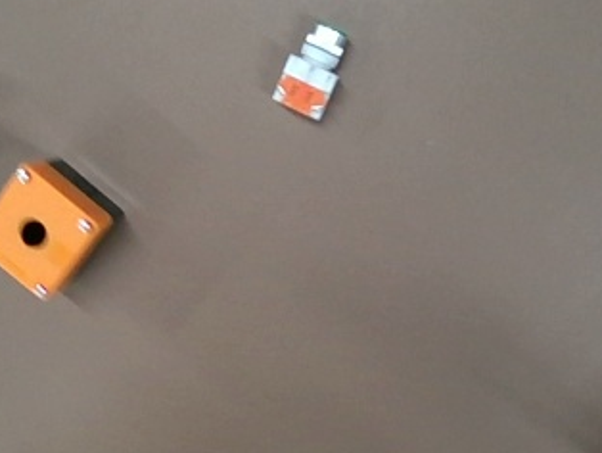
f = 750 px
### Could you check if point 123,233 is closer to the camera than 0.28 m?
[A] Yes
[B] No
B

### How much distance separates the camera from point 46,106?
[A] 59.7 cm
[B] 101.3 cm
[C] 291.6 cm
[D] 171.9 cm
A

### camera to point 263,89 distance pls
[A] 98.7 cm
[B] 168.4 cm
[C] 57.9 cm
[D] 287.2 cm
C

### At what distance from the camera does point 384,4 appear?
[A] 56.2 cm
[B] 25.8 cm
A

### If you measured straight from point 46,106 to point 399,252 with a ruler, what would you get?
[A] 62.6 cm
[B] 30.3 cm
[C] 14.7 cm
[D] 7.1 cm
B

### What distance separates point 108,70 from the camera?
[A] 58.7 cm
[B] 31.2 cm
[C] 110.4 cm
A

